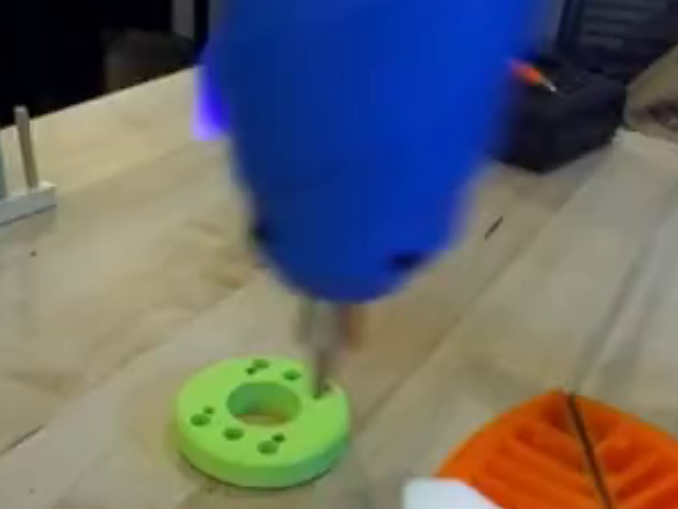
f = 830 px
Across, is the bright green disc at 262,435 bigger than 6.4 inches?
=> No
Range to the bright green disc at 262,435? Give it in inches.
=> 15.9 inches
